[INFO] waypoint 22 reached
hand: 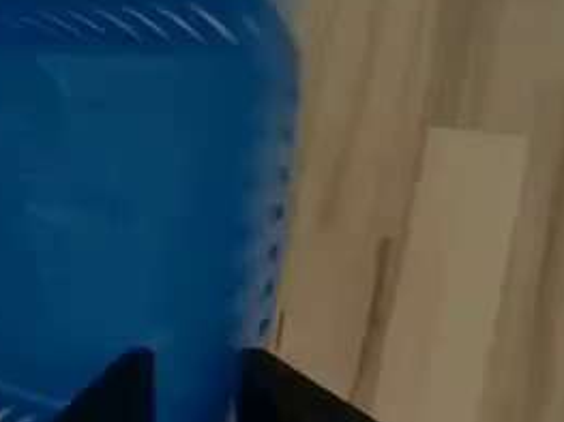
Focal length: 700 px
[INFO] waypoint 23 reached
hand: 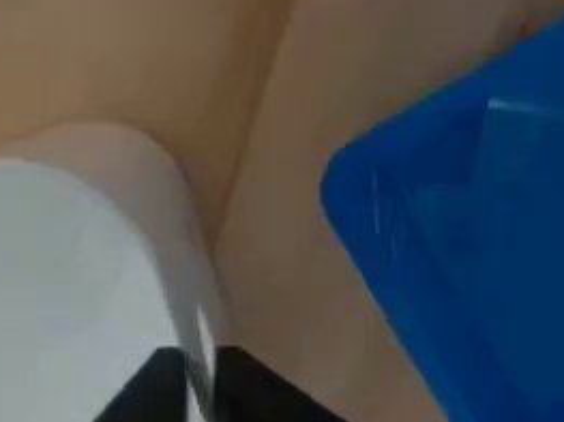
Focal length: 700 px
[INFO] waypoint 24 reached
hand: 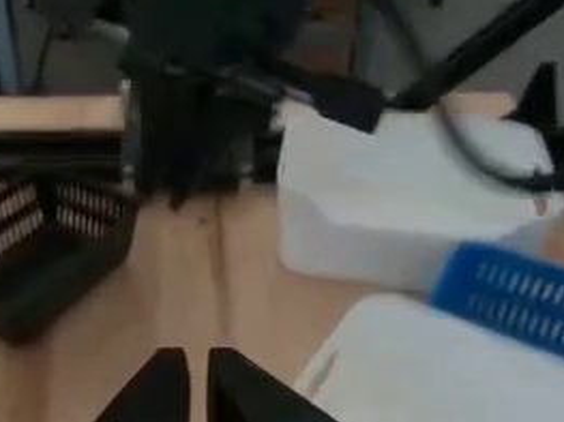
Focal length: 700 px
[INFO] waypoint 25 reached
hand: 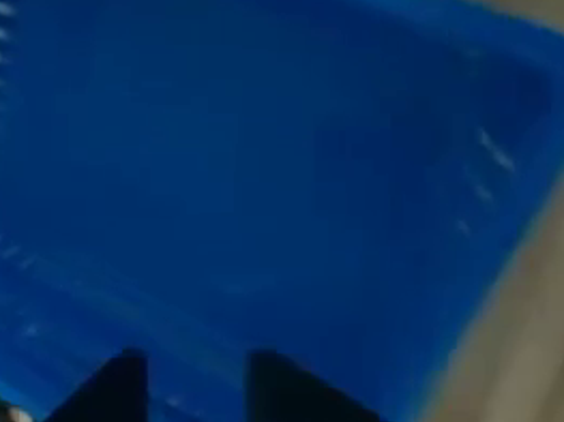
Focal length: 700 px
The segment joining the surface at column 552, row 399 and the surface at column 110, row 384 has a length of 29 cm.
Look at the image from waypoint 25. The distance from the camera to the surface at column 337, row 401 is 9 cm.
